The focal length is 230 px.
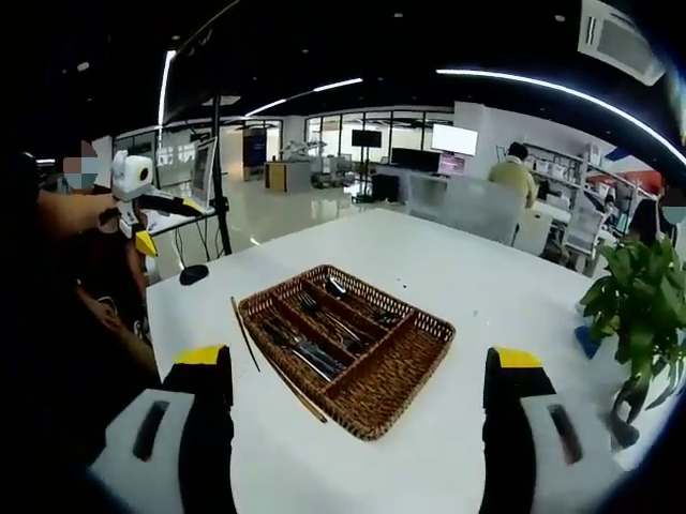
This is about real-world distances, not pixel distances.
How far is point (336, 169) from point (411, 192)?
4.25 m

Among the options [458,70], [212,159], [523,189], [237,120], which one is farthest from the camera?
[237,120]

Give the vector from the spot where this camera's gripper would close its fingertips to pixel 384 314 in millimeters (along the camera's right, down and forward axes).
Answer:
(48, 78, 329)

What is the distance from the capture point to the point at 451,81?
336.5cm

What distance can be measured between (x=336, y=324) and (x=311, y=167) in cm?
552.4

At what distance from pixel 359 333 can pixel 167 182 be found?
6.89m

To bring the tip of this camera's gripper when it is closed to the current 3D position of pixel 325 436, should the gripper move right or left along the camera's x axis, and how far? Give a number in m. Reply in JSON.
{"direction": "left", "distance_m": 0.052}

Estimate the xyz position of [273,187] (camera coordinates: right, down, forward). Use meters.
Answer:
(-2.034, -1.551, 5.227)

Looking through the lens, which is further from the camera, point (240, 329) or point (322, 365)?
point (240, 329)

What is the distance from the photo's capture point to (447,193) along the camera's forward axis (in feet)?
3.96

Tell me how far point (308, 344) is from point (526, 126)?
5758 mm

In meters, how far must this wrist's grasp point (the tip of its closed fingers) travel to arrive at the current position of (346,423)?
0.20

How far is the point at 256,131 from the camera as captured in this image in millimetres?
5554

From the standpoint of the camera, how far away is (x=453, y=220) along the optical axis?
1.19 m

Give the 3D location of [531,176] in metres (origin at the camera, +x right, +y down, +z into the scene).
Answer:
(1.739, -0.736, 1.662)

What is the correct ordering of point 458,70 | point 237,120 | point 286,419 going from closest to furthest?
point 286,419 < point 458,70 < point 237,120

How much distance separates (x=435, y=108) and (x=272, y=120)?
15.295 ft

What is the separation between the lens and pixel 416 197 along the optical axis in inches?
78.13

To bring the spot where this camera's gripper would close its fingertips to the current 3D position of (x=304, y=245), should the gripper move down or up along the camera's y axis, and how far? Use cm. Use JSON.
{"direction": "up", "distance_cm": 7.1}

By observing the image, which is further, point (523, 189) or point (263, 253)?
point (523, 189)

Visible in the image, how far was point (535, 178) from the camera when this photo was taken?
3460 millimetres

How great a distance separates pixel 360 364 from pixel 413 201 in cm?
190.2

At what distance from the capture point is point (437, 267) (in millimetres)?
678

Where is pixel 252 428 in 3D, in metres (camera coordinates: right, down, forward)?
(-0.142, 0.245, 0.213)

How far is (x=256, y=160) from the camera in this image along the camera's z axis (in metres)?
5.85

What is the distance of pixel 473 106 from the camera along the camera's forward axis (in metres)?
4.00
